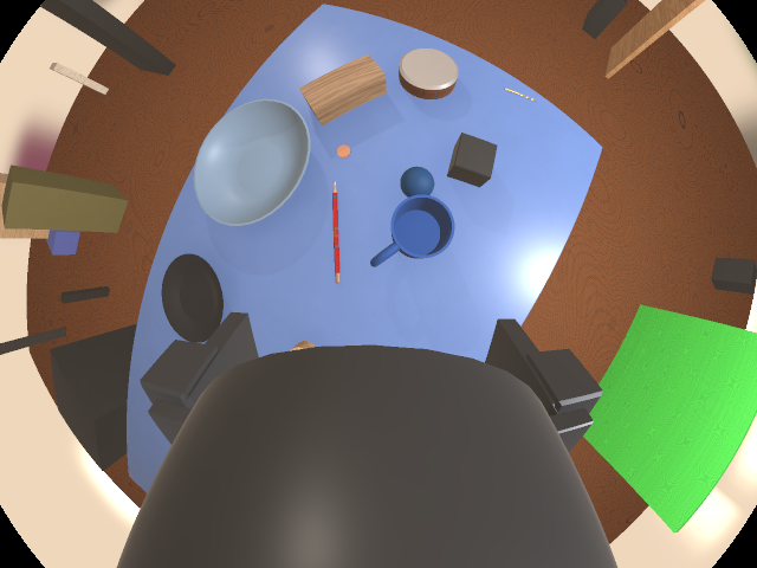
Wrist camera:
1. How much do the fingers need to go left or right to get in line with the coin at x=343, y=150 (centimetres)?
Something like 4.4 cm to the left.
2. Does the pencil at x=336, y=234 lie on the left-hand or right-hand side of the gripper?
Should be left.
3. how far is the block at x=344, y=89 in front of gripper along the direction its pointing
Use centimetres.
The block at x=344, y=89 is 28.6 cm ahead.
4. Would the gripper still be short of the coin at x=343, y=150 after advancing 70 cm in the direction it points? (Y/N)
N
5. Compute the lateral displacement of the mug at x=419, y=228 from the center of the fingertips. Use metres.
0.056 m to the right, approximately.
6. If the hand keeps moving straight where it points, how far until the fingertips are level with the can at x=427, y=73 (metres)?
Approximately 0.303 m.
